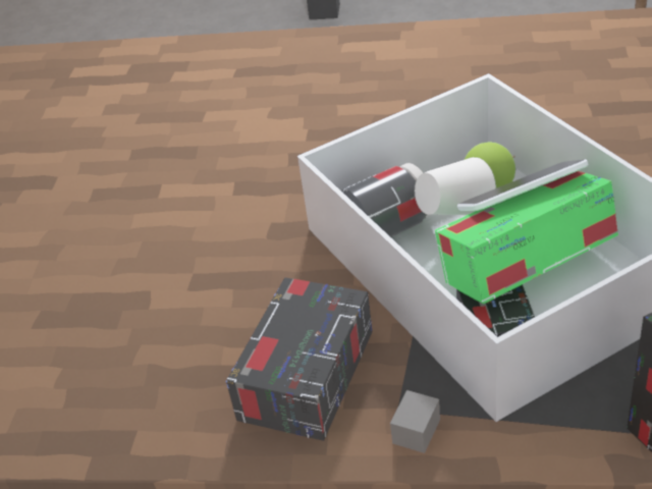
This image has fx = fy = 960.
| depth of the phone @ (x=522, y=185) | 111 cm |
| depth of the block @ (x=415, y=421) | 99 cm |
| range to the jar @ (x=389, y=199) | 120 cm |
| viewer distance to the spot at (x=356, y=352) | 108 cm |
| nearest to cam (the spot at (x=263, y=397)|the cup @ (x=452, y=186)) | the spot at (x=263, y=397) |
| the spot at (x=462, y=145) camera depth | 135 cm |
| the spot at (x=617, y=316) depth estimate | 103 cm |
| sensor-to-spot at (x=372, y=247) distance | 112 cm |
